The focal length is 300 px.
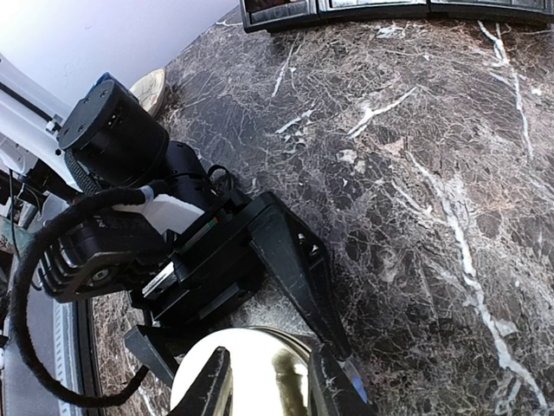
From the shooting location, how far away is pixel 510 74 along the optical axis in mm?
160

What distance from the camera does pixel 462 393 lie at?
0.11 m

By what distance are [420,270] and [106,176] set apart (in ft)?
0.66

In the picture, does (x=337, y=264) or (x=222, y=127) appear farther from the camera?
(x=222, y=127)

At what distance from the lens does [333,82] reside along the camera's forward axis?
0.26m

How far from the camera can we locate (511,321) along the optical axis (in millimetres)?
110

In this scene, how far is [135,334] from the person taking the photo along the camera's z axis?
15.5 cm

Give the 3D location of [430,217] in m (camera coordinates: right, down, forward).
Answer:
(0.097, 0.005, 0.160)

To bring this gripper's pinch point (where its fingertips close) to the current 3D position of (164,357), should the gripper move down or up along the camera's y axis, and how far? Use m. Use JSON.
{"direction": "down", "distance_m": 0.035}

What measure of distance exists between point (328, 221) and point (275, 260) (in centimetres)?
7.2

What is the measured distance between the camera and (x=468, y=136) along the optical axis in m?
0.17

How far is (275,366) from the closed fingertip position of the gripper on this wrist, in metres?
0.008

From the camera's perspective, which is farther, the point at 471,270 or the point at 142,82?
the point at 142,82

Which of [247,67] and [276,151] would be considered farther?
[247,67]

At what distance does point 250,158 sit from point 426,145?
0.498 feet

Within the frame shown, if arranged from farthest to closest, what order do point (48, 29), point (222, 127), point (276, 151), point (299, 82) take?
point (48, 29)
point (222, 127)
point (299, 82)
point (276, 151)

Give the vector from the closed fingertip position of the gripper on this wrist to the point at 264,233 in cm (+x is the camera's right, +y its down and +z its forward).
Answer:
(-0.2, -4.0, 4.9)

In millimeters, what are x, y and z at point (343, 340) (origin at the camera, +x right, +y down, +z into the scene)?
(37, 65, 134)

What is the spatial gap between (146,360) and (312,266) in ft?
0.38

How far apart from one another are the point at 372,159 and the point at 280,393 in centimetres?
16.2

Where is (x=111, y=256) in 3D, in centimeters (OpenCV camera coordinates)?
(-5.7, 1.7, 9.6)

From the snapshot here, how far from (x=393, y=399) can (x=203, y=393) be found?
0.384 feet

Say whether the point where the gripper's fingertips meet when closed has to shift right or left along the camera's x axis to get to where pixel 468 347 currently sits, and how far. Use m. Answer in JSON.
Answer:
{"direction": "right", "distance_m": 0.103}

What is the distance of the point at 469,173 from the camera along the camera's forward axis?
0.512 feet

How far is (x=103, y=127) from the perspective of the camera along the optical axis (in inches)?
6.01

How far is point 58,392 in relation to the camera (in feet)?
0.30

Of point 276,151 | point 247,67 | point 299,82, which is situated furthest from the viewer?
point 247,67
